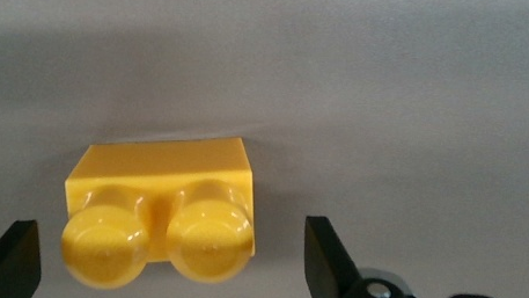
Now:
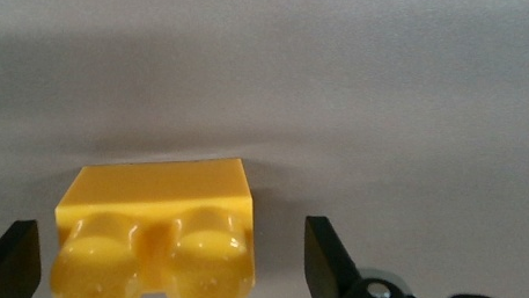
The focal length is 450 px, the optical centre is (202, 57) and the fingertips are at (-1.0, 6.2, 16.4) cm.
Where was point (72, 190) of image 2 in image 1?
[80, 165]
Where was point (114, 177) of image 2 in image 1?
[120, 154]
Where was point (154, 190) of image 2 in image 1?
[159, 165]
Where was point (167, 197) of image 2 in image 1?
[171, 171]
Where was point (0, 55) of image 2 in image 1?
[10, 37]
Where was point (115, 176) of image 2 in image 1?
[121, 153]
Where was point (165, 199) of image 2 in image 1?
[169, 173]
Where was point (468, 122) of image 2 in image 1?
[461, 103]
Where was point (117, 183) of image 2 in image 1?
[123, 159]
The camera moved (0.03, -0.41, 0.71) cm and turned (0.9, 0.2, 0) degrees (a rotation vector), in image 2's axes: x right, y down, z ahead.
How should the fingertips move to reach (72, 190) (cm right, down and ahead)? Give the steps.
Match in image 1: (80, 165)
Lens distortion: small, but the shift is too small to rely on once the turn is undone
Depth by eye: about 15.2 cm
Right of the camera = (x - centre x) * depth / focal length = (72 - 202) * 15.2 / 450 = -4.4 cm
Down from the camera = (y - centre y) * depth / focal length = (190 - 57) * 15.2 / 450 = 4.5 cm
From the fingertips = (right, down, depth) - fingertips = (-4.4, 4.5, 15.2) - (-1.0, 6.2, 16.4) = (-3.4, -1.7, -1.2) cm
Between the fingers? no
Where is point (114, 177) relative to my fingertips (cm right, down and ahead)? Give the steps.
Match in image 1: (120, 154)
Lens distortion: small
Without the rotation = (120, 154) rotated by (-0.9, -0.2, 0) degrees = (118, 161)
Shift in y = 161 - 177 = -16 px
Pixels from centre = 161 - 57 = 104 px
Depth = (focal length * move down - pixels from centre * move ahead) / shift = (450 * (-0.41) - 104 * 0.71) / (-16) = (-184.5 - 73.84) / (-16) = -258.34 / (-16) = 16.1 cm
Right of the camera = (x - centre x) * depth / focal length = (114 - 202) * 16.1 / 450 = -3.1 cm
Down from the camera = (y - centre y) * depth / focal length = (177 - 57) * 16.1 / 450 = 4.3 cm
From the fingertips = (right, down, depth) - fingertips = (-3.1, 4.3, 16.1) - (-1.0, 6.2, 16.4) = (-2.1, -1.9, -0.3) cm
Between the fingers? no
